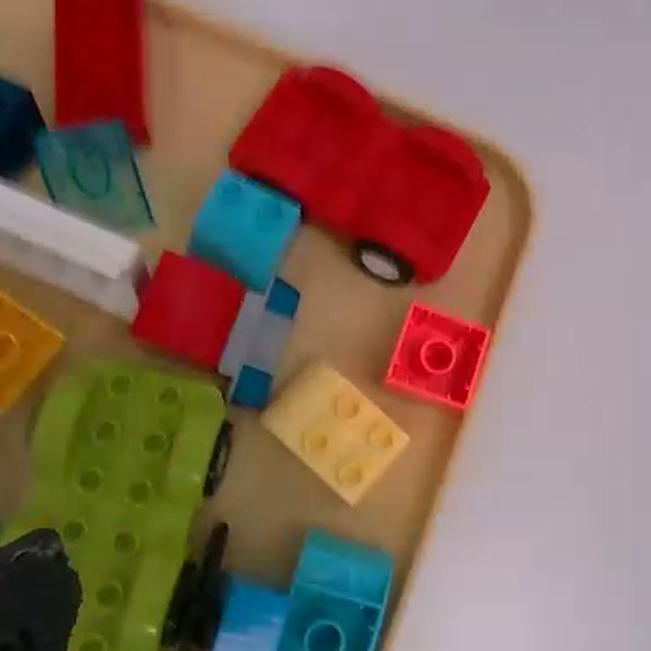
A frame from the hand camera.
**Question:** Does the lime-green block at (132, 440) fall inside the left half of the frame?
**Answer:** yes

**Question:** If a cloth were dragged sideways across the view toward the right, which would be the final one it met, the larger red block at (97, 12) or the yellow brick at (340, 433)?
**Answer:** the yellow brick

**Question:** Which of the yellow brick at (340, 433) or the teal block at (90, 168) would a wiper moving downward from the image's top border reach sooner?
**Answer:** the teal block

**Question:** After a quarter turn clockwise of the image, which of the larger red block at (97, 12) or the teal block at (90, 168) lies closer to the left edge?
**Answer:** the teal block

